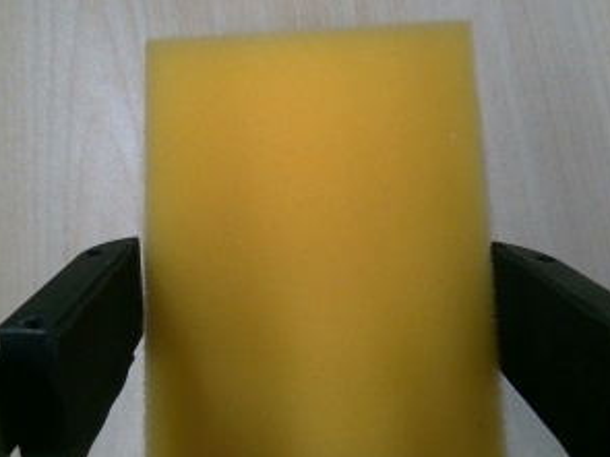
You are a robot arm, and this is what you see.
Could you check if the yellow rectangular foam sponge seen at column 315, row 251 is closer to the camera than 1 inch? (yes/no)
no
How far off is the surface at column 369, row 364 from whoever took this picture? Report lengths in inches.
3.1 inches
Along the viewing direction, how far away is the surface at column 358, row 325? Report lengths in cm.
8.0 centimeters
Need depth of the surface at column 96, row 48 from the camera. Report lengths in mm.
128 millimeters
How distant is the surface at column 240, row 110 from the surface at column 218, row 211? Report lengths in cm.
1.9 centimeters
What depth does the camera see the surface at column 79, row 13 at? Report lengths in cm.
13.0 centimeters
